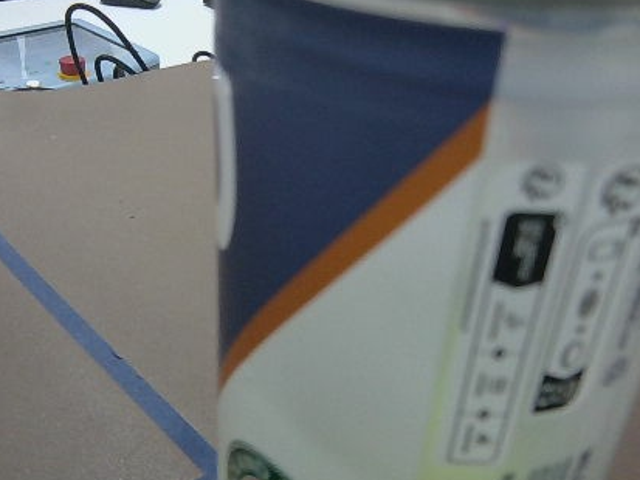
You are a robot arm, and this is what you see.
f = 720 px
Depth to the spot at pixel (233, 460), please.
Approximately 13.1 cm.
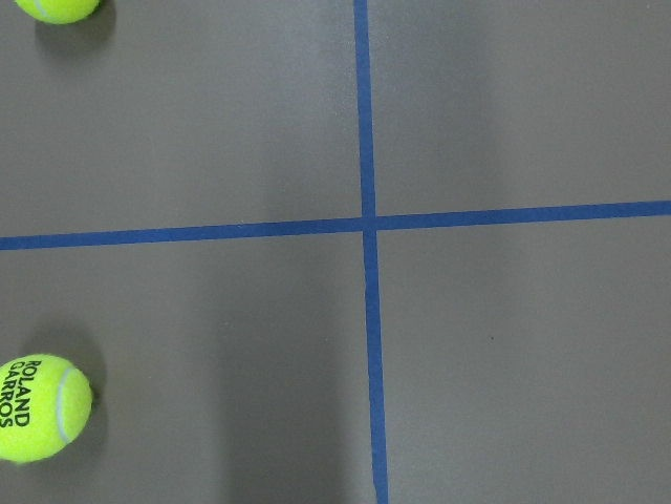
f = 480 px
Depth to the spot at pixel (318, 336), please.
Approximately 34.9 cm.
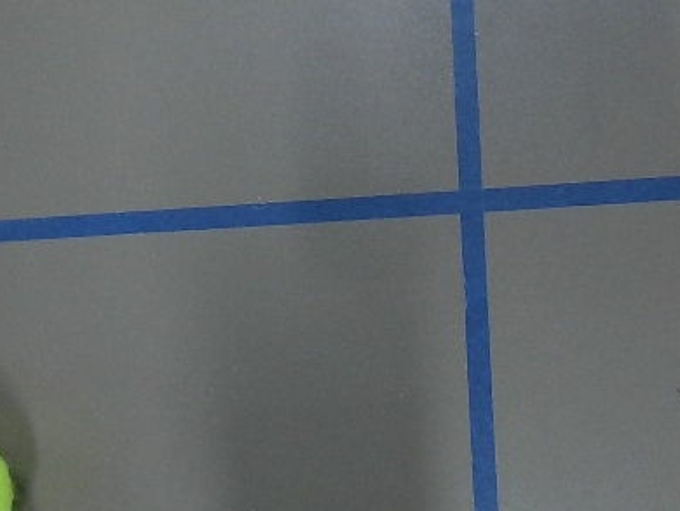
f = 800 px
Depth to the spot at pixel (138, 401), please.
Approximately 36.7 cm.
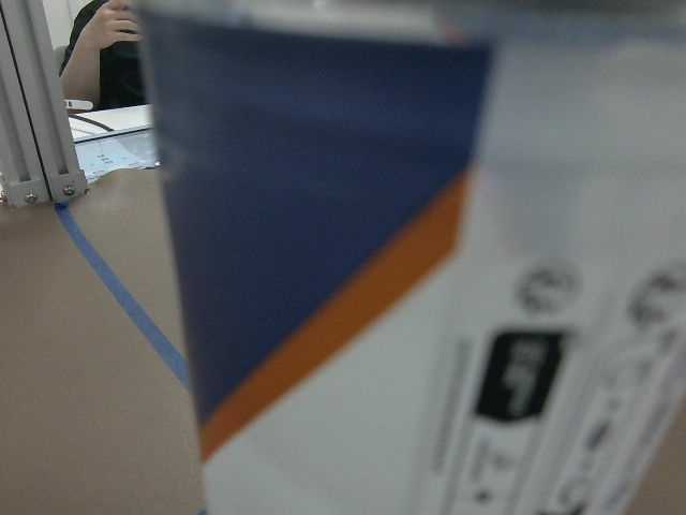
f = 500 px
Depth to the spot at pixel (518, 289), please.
Approximately 8.1 cm.
